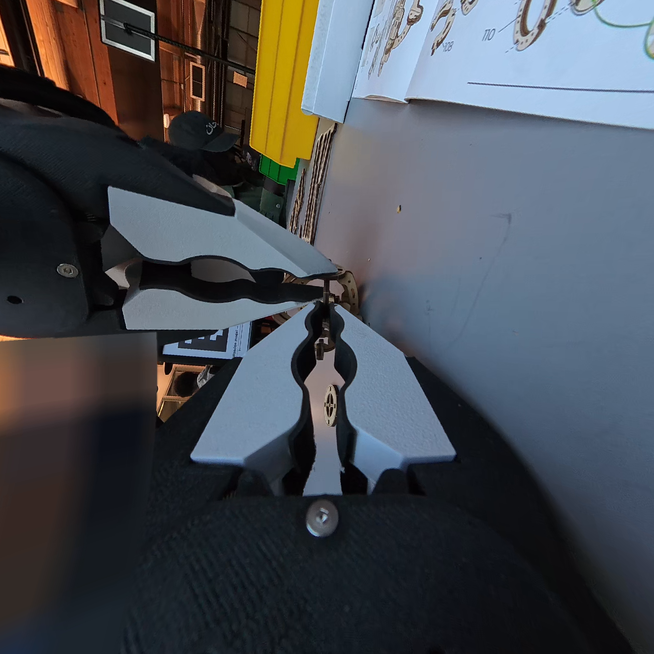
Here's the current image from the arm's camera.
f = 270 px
From the camera's viewpoint, the farther of the cap at x=198, y=134 and pixel x=468, y=448 is the cap at x=198, y=134.
The image puts the model at x=348, y=286 at a depth of 0.167 meters.
The range from the camera to pixel x=183, y=269 is 0.136 meters.
Measured from the camera, pixel x=319, y=339 is 0.169 meters away.
Looking through the camera, pixel x=556, y=377 is about 0.062 meters away.
